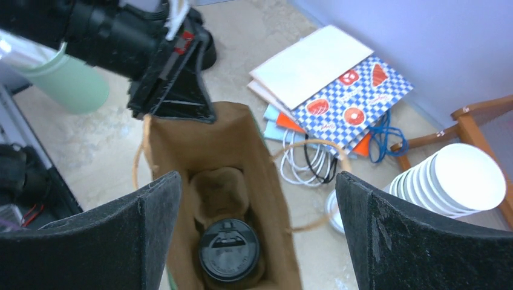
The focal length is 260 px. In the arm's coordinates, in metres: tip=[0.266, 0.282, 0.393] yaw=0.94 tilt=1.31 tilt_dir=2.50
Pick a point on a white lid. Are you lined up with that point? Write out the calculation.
White lid: pixel (470, 178)
Spot straight below the gripper: (253, 230)
Offset right in the image ≈ 0.273 m
Offset up in the image ≈ 0.052 m
Image right, in the arm's axes = (cos(yaw), sin(yaw)) = (cos(0.94), sin(0.94)) = (0.590, 0.808)
Image up, in the arm's axes = (-sin(yaw), cos(yaw)) = (-0.808, 0.590)
Move = offset right × image right + offset up × image up = 0.273 × (0.590, 0.808) + 0.052 × (-0.808, 0.590) = (0.119, 0.251) m
Target = tip + move = (0.266, 0.282) + (0.119, 0.251) = (0.385, 0.533) m
Distance to move = √(0.119² + 0.251²) = 0.278 m
Lined up (within 0.02 m)? 0.278 ≥ 0.02, so no
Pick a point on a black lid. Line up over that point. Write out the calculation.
Black lid: pixel (228, 243)
Spot straight below the gripper: (253, 230)
Offset right in the image ≈ -0.035 m
Offset up in the image ≈ -0.017 m
Image right, in the arm's axes = (cos(yaw), sin(yaw)) = (cos(0.94), sin(0.94)) = (0.590, 0.808)
Image up, in the arm's axes = (-sin(yaw), cos(yaw)) = (-0.808, 0.590)
Move = offset right × image right + offset up × image up = -0.035 × (0.590, 0.808) + (-0.017) × (-0.808, 0.590) = (-0.007, -0.038) m
Target = tip + move = (0.266, 0.282) + (-0.007, -0.038) = (0.259, 0.244) m
Distance to move = √((-0.007)² + (-0.038)²) = 0.039 m
Lined up already (within 0.02 m)? 0.039 ≥ 0.02, so no
